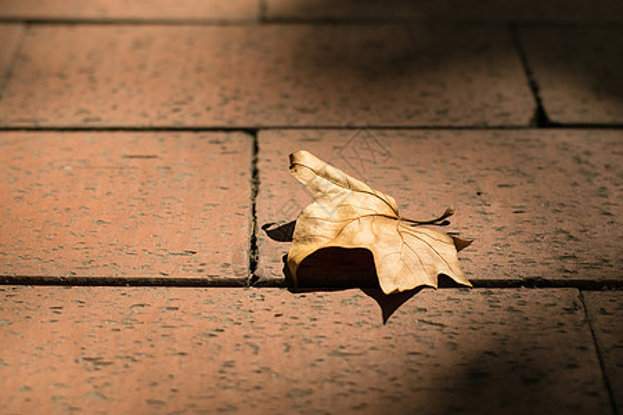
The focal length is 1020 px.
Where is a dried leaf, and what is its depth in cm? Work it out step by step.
Position in the image: (368, 228)
Opposite edges: (290, 169), (470, 284)
Apparent size = sqrt((470 - 290)^2 + (284 - 169)^2) = 214 px
Physical size: about 7.8 cm
Distance from the camera = focal length * physical size / apparent size = 1020 * 7.8 / 214 = 37.2 cm
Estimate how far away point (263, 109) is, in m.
0.47
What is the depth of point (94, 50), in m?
0.51
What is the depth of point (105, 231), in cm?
39.5
